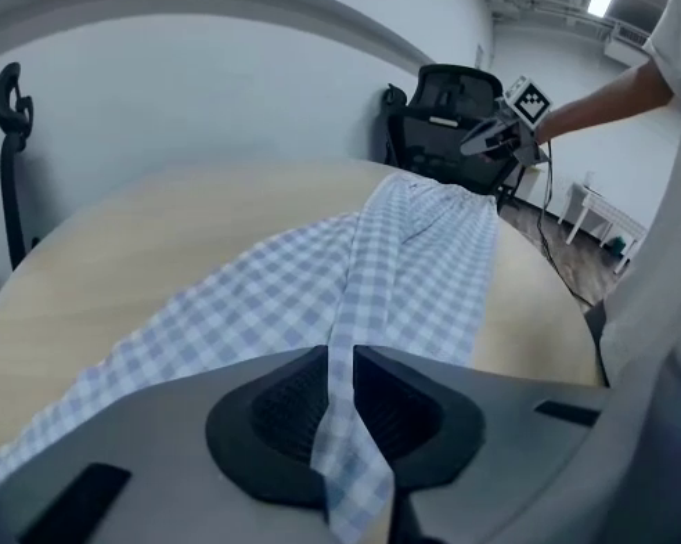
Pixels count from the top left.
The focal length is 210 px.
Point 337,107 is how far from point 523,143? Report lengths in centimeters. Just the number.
119.0
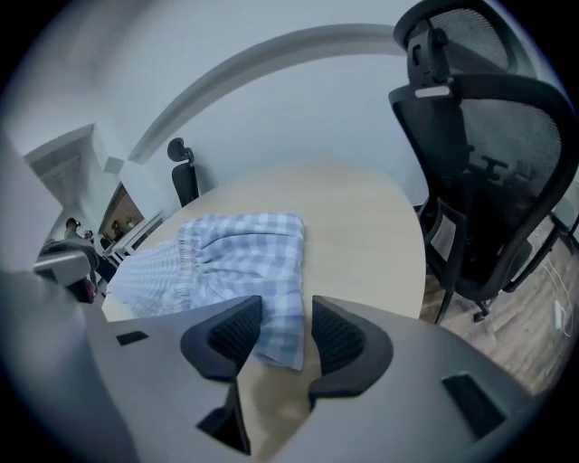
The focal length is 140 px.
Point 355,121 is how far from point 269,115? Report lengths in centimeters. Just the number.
60.2
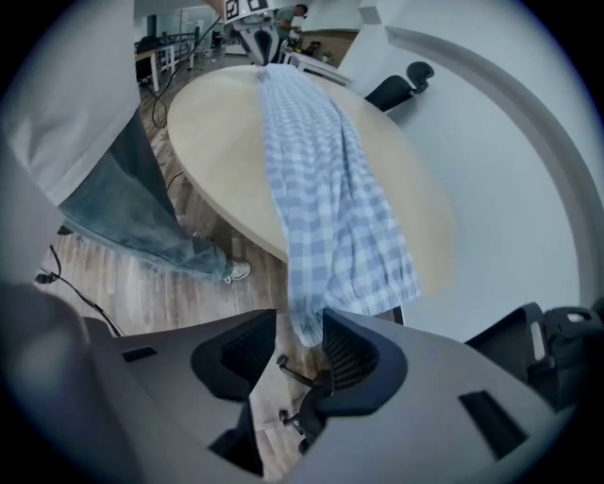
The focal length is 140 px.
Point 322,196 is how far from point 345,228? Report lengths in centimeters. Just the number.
4.1
